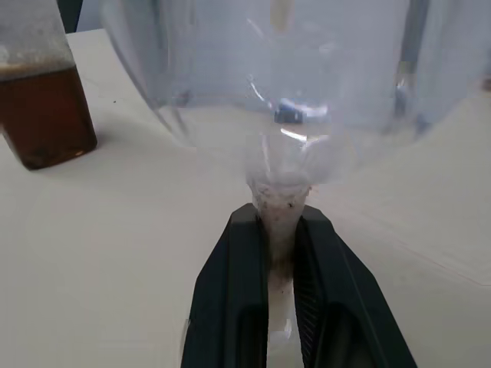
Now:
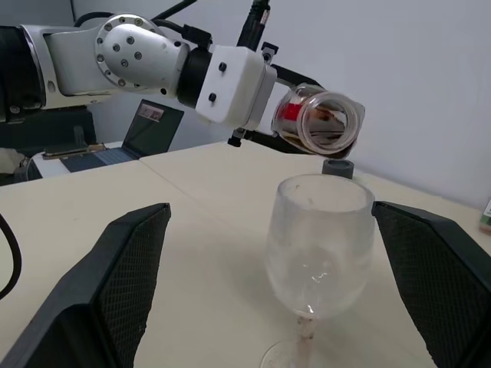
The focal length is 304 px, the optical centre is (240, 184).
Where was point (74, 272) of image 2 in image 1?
on the gripper
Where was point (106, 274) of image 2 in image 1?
on the gripper
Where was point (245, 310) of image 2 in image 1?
[176, 225]
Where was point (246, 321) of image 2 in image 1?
[180, 248]
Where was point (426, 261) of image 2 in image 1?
on the gripper
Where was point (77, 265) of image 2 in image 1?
on the gripper
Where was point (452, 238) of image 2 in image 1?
on the gripper
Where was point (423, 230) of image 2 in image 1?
on the gripper
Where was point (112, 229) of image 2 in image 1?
on the gripper
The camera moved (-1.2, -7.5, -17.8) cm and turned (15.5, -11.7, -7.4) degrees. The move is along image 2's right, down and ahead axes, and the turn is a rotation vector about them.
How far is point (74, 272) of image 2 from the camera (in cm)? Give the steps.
In image 1: it moves with the camera, so can't triangulate
Depth ≈ 6.2 cm
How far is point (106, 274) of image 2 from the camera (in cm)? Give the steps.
In image 1: it moves with the camera, so can't triangulate
Depth ≈ 6.1 cm
